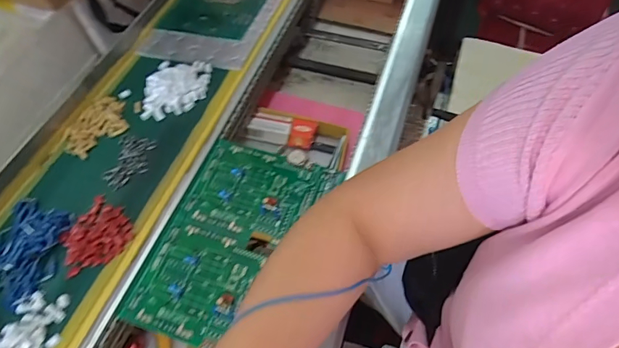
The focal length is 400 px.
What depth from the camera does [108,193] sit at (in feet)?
1.578

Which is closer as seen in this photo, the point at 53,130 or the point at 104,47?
the point at 53,130

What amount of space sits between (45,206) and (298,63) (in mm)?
438

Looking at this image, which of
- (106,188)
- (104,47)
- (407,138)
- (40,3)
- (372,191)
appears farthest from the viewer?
(407,138)

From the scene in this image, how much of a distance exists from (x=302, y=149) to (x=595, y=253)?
0.436 m

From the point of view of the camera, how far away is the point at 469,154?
0.255 metres

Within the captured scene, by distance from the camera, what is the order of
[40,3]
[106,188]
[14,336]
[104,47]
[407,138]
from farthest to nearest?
[407,138]
[104,47]
[40,3]
[106,188]
[14,336]

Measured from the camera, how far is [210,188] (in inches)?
19.48

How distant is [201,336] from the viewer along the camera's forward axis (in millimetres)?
401

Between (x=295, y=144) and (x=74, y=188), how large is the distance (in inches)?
11.62

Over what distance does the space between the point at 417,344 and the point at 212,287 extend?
226 mm

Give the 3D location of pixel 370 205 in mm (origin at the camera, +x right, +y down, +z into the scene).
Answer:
(47, 24, 313)

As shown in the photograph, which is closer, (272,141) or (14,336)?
(14,336)

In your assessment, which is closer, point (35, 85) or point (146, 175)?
point (146, 175)

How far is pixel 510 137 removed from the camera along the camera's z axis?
0.761 ft

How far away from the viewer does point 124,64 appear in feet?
2.019

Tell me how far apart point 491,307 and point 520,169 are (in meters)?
0.096

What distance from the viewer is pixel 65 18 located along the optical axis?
2.014 ft

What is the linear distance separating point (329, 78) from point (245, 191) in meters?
0.317

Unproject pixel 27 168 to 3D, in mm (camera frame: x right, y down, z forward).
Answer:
(-358, -7, 513)

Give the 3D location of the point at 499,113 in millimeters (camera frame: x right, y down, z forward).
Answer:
(114, -36, 243)

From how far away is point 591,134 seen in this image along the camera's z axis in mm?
198

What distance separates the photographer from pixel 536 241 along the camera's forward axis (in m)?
0.234
